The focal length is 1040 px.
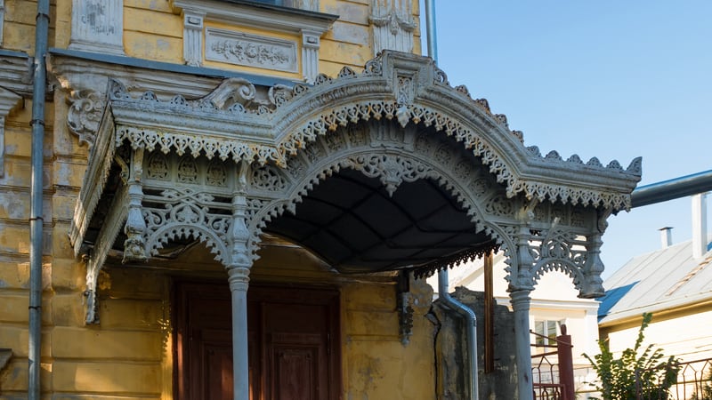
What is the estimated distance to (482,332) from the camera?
12492 mm

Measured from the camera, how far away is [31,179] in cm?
1005

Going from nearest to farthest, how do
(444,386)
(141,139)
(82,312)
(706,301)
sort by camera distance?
1. (141,139)
2. (82,312)
3. (444,386)
4. (706,301)

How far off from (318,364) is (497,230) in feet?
8.36

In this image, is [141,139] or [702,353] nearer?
[141,139]

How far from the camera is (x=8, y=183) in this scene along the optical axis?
1007cm

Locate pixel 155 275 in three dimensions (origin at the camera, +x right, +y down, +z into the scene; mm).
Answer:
(-1973, 739, 10242)

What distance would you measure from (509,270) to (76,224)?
4.02 meters

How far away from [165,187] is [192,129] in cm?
53

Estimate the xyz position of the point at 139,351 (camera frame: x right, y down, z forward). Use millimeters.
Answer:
(-2074, 1452, 9969)

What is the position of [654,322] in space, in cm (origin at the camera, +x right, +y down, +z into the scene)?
(742, 304, 2591)

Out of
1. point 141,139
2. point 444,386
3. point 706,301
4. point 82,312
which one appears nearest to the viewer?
point 141,139

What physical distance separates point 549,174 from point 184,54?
13.4 ft

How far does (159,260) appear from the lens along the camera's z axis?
10.2m

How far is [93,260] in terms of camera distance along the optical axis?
9.75 m

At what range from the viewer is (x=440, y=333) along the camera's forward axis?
11.8 metres

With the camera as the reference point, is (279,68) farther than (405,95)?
Yes

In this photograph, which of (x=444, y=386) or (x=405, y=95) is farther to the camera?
(x=444, y=386)

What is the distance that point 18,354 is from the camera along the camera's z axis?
958 cm

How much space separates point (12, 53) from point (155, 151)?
112 inches

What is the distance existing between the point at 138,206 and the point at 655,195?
8158 millimetres

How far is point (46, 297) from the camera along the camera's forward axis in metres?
9.87

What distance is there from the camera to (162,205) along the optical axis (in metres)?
8.50
